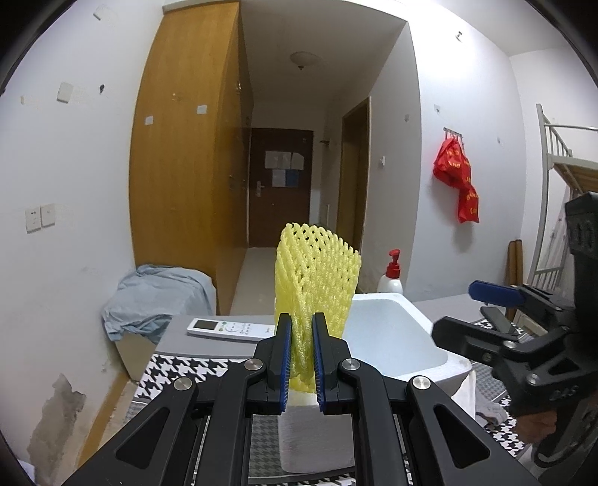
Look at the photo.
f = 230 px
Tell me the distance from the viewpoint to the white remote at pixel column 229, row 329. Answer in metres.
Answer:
0.451 m
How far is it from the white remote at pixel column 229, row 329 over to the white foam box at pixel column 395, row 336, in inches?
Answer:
13.0 in
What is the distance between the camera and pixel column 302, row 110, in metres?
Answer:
3.343 m
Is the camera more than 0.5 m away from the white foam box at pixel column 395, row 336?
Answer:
nope
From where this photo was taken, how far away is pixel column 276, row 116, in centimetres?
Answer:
332.7 cm
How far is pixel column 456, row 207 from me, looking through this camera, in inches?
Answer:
53.7 in
